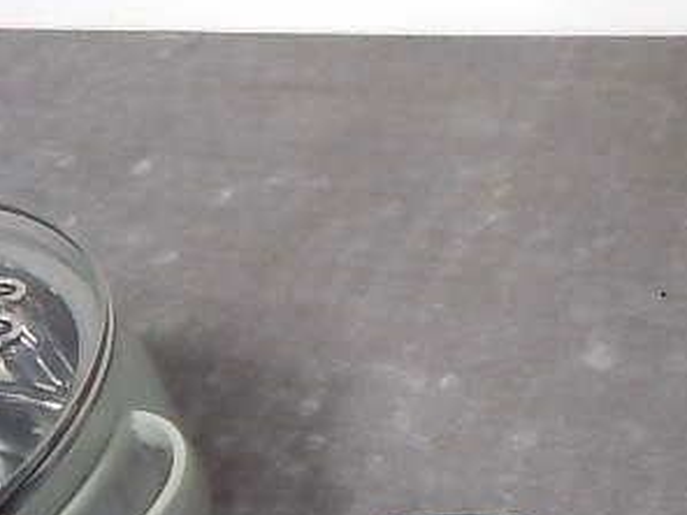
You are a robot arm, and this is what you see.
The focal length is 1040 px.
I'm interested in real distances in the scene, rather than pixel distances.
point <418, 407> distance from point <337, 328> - 7.9 cm
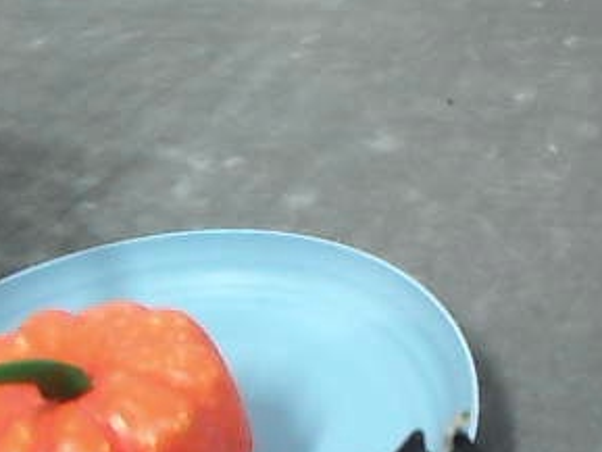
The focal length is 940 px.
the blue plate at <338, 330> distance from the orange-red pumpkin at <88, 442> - 12.1 cm
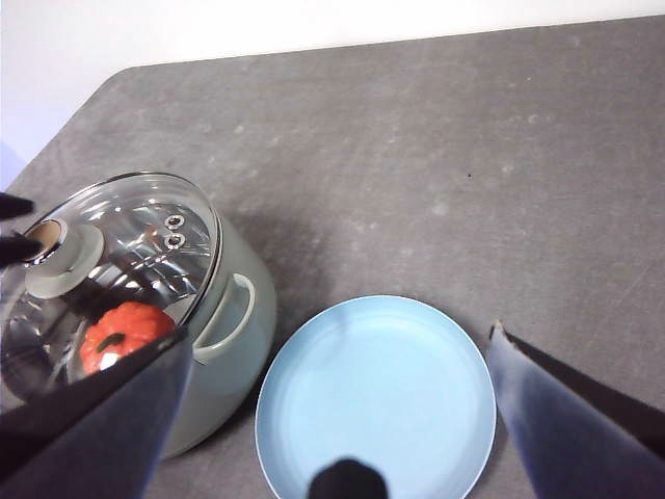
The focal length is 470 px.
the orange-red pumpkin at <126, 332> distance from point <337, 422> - 19.5 cm
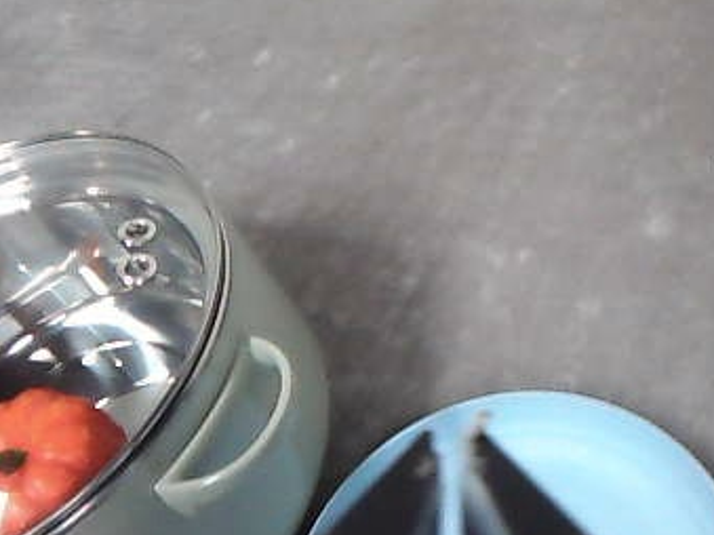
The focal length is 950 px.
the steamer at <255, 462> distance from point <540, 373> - 17.8 cm
